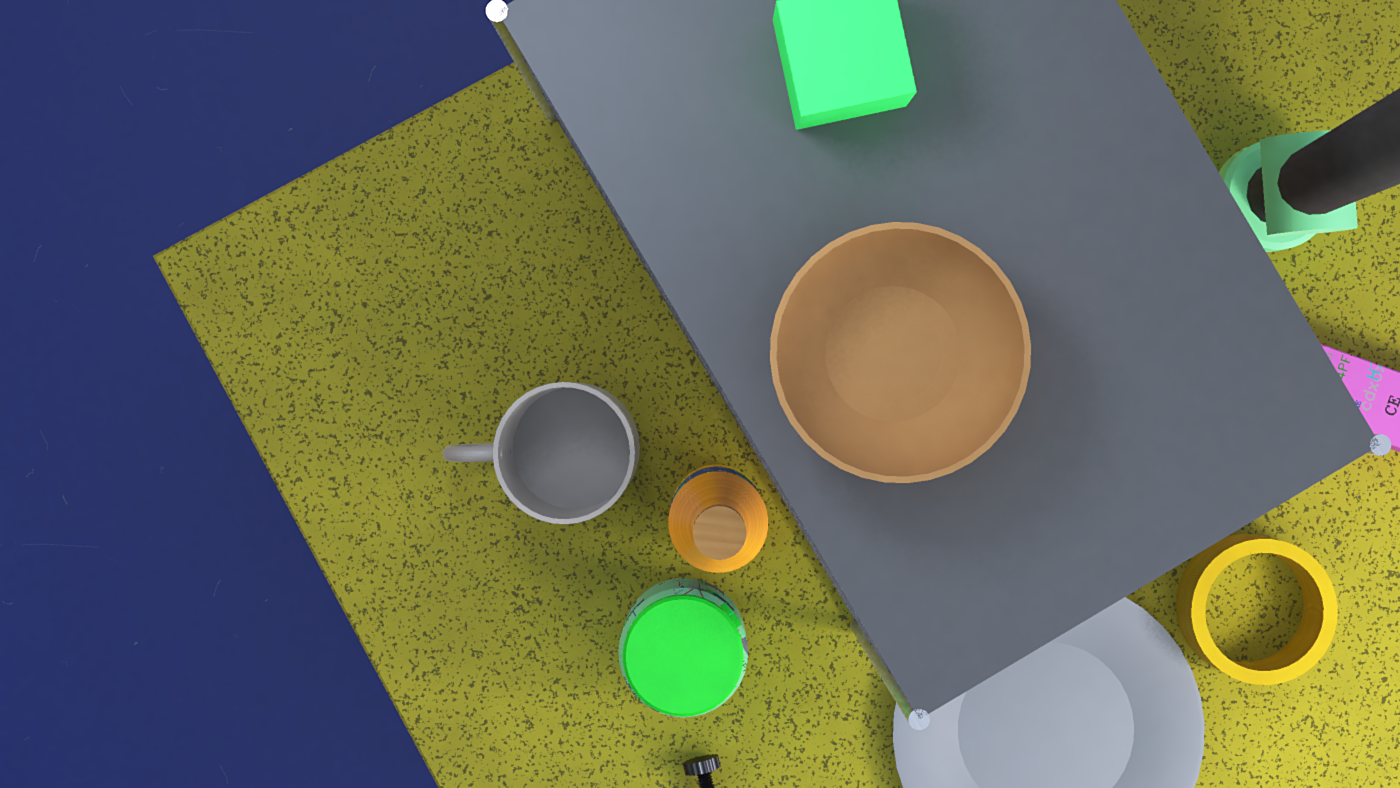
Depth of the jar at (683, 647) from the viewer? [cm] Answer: 138cm
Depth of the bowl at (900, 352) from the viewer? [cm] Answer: 106cm
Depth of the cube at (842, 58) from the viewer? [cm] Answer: 101cm
